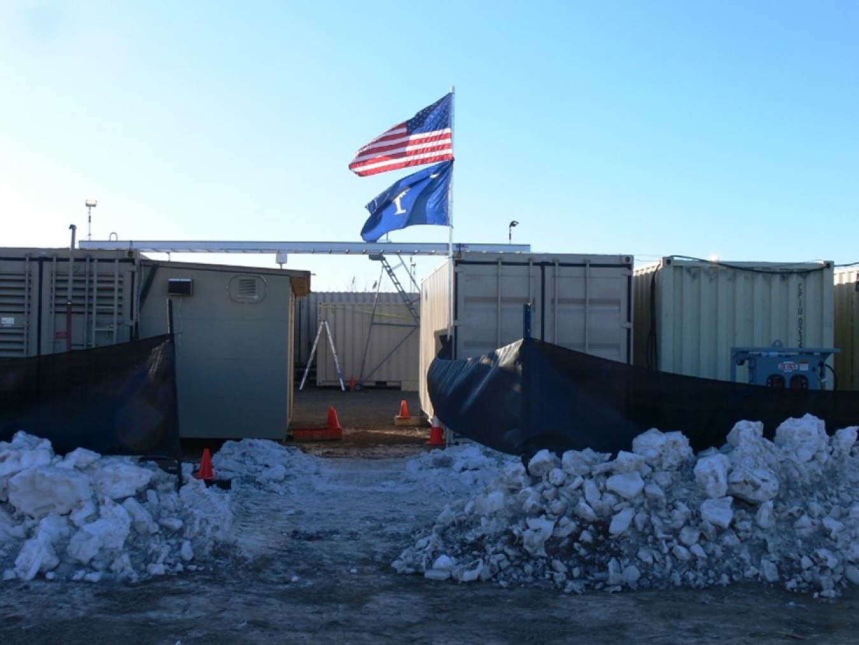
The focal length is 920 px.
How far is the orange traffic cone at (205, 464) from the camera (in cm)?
988.3
